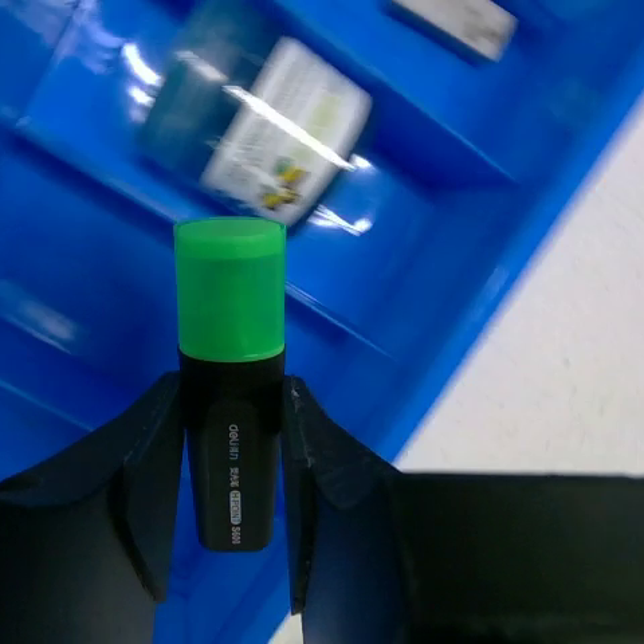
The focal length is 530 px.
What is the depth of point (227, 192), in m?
0.19
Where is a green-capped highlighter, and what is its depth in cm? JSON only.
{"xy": [228, 255], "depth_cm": 11.3}
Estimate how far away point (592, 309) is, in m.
0.28
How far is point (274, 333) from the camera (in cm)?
12.7
